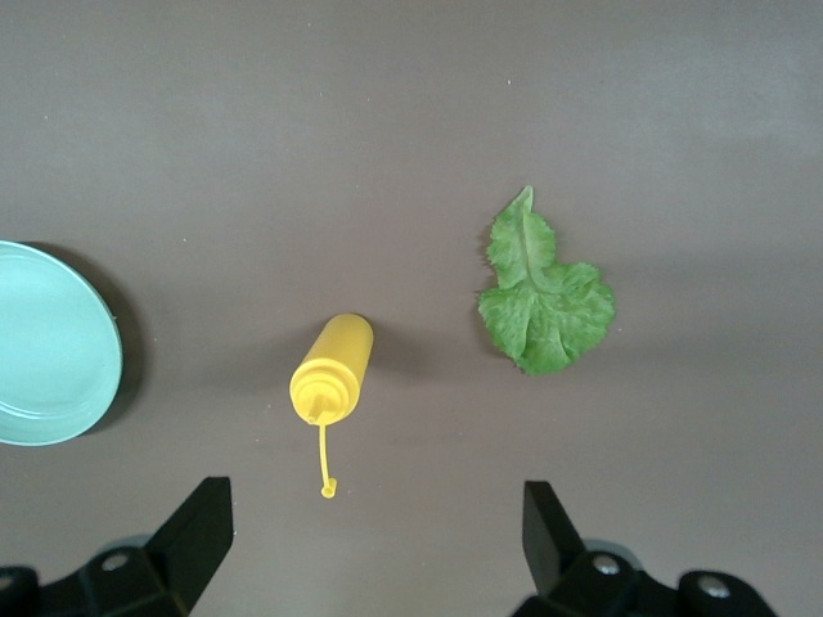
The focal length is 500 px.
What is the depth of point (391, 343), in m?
0.479
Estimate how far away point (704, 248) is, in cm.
45.5
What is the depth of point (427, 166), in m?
0.437
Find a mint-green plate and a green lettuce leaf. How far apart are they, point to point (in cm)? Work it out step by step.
Mint-green plate: pixel (61, 354), depth ≈ 47.5 cm
Green lettuce leaf: pixel (547, 311), depth ≈ 45.9 cm
Difference across the image ≈ 46.5 cm
Depth difference = 47.5 - 45.9 = 1.6 cm
Distance = √(difference across the image² + depth difference²) = √(46.5² + 1.6²) = 46.5 cm
